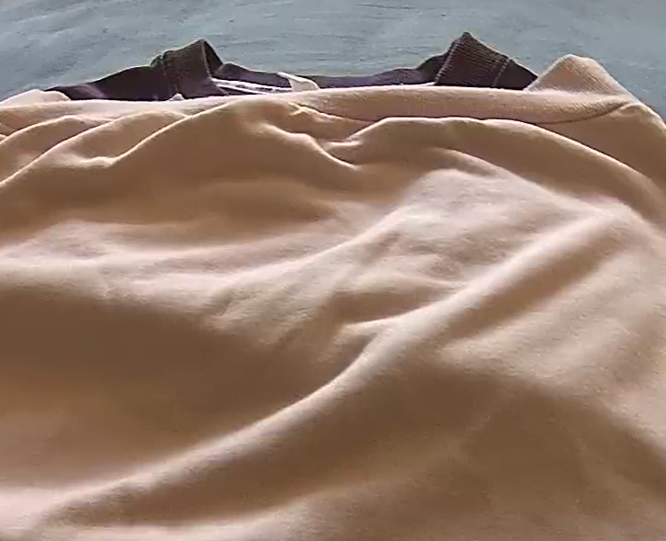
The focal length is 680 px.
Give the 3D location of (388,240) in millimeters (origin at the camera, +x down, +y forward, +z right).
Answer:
(-11, 240, 19)

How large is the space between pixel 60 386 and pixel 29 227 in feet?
0.257

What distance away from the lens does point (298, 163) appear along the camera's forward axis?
270 millimetres

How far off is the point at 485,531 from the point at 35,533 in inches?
5.25

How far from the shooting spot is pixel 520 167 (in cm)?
26.8

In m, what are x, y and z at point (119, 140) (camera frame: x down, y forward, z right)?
(-0.058, 0.279, -0.090)

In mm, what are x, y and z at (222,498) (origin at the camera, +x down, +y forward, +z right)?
(64, 185, -32)

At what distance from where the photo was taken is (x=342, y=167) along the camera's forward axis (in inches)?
10.64

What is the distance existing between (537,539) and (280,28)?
0.353 m

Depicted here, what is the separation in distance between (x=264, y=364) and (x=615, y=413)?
108 millimetres

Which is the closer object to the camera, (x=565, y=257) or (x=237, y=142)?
(x=565, y=257)

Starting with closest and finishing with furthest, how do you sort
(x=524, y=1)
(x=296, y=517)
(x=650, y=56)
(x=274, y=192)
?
(x=296, y=517) → (x=274, y=192) → (x=650, y=56) → (x=524, y=1)

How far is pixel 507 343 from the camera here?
20.1 cm

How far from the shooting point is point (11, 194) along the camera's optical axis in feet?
0.882

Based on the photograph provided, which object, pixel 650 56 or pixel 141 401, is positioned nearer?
pixel 141 401

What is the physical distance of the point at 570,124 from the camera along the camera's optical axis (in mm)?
284

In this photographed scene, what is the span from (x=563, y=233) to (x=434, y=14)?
0.239 m

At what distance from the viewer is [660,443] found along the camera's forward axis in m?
0.181

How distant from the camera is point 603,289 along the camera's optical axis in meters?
0.220

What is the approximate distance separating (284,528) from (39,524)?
0.077 meters

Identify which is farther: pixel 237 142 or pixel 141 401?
pixel 237 142

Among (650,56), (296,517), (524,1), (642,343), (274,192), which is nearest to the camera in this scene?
(296,517)

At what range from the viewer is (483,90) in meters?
0.293
